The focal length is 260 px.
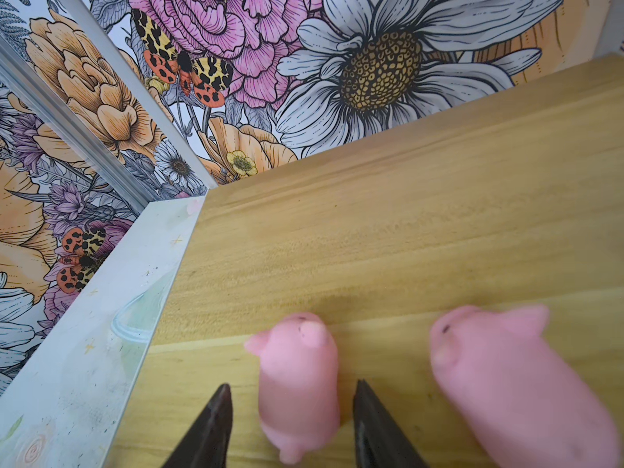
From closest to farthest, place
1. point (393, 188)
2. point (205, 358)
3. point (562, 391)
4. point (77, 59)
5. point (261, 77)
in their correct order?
point (562, 391) < point (205, 358) < point (393, 188) < point (261, 77) < point (77, 59)

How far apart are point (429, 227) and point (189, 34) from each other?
1.376ft

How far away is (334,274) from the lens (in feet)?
0.45

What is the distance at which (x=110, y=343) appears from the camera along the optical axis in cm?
39.1

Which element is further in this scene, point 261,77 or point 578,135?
point 261,77

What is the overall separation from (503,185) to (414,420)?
11.1 cm

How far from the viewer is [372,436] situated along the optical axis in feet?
0.23

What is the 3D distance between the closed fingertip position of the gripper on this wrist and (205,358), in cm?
6.3

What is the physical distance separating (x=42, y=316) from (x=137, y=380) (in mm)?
590

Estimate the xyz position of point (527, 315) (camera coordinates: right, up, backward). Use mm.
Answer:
(58, -21, -75)

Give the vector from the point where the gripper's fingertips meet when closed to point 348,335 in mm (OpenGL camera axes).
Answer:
(24, 13, -24)

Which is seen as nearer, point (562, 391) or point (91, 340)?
point (562, 391)

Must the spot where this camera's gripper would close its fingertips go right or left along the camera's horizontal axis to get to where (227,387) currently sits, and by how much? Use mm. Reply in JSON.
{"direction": "left", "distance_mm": 21}

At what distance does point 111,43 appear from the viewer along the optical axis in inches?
6.47

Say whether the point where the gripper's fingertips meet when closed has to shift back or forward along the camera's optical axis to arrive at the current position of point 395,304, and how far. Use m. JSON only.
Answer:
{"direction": "forward", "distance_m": 0.026}

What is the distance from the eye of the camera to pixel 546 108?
16.1cm

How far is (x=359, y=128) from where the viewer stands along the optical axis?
1.337 feet

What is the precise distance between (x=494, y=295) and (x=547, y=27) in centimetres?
31.8

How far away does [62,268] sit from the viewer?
1.733 ft

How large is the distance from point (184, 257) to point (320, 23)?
303 mm

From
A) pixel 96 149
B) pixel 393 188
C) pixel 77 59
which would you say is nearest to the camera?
pixel 393 188

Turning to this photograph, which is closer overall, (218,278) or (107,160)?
(218,278)

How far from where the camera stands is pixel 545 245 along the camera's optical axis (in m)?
0.11

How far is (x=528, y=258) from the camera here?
11.3 centimetres

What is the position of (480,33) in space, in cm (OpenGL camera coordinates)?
(17.4, 19.6, -29.9)

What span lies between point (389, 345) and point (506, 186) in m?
0.10

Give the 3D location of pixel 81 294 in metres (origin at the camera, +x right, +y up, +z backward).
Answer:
(-0.478, -0.117, -0.504)
